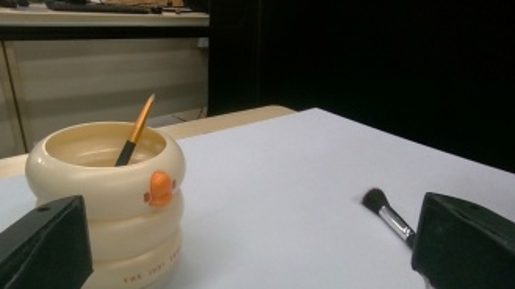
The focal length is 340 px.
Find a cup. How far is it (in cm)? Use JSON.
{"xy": [130, 192], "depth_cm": 19.6}
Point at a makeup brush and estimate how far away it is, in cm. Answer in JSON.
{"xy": [374, 202], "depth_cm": 36.0}
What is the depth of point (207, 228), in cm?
31.5
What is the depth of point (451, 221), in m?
0.078
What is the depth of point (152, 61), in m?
1.624
